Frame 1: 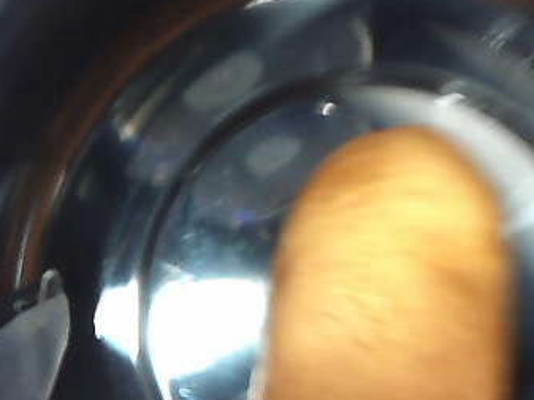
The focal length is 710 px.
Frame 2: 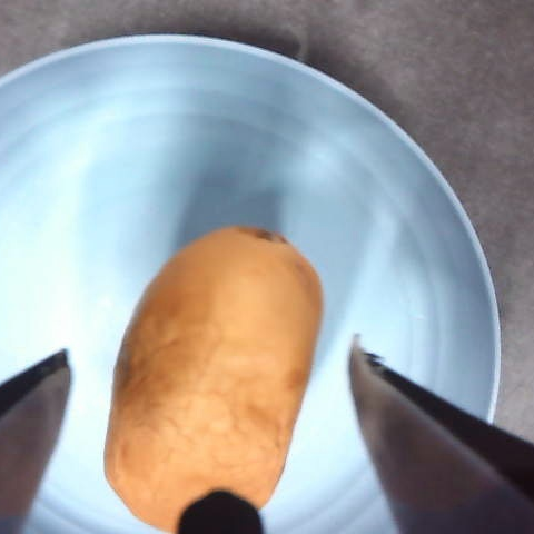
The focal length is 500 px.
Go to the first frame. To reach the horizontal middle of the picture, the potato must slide left.
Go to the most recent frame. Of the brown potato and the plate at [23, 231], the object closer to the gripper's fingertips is the brown potato.
